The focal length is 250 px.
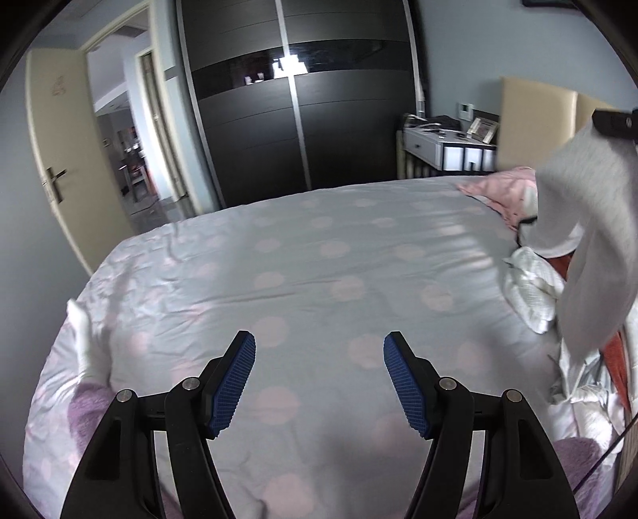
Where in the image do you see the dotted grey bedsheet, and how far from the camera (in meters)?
(319, 279), 0.546 meters

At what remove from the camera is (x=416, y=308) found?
447 millimetres

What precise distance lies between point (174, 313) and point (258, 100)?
4.993ft

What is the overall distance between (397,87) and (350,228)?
1.43 m

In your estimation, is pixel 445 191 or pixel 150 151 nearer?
pixel 445 191

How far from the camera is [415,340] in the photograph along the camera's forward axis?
0.39 metres

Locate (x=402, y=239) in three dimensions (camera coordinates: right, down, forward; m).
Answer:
(0.219, -0.084, 0.619)

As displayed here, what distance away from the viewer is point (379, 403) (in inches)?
12.62

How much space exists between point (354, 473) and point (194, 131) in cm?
198.5

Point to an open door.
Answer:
(60, 175)

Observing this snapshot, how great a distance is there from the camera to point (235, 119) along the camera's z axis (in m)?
1.42

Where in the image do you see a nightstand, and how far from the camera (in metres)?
[443,151], 0.970 metres

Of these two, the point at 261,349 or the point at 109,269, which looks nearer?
the point at 261,349

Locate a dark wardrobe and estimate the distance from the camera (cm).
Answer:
(299,119), 147.1 cm

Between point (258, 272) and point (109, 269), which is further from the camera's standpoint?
point (109, 269)

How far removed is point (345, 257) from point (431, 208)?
380 millimetres

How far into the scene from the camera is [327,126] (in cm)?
151.4

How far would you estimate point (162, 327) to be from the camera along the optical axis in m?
0.48

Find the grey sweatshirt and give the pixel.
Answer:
(590, 239)

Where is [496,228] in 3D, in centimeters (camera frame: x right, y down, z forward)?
(54.3, -13.0, 60.5)

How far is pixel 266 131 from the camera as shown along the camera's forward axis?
1506mm

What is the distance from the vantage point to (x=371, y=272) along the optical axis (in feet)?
1.78
